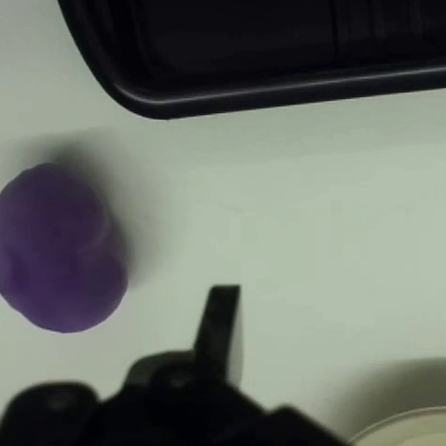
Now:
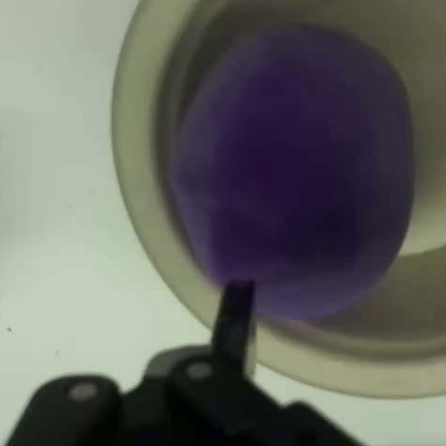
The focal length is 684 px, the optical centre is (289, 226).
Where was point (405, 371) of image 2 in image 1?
out of view
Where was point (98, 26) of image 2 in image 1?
hidden
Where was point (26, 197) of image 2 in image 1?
out of view
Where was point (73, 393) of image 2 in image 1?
on the gripper
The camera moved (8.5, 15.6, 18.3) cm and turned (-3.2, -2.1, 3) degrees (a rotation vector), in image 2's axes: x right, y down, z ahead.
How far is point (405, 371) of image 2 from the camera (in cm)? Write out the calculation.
In image 1: out of view, so can't triangulate
Depth ~ 21.0 cm
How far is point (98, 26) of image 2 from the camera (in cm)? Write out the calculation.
In image 1: hidden, so can't triangulate
Depth ~ 22.6 cm
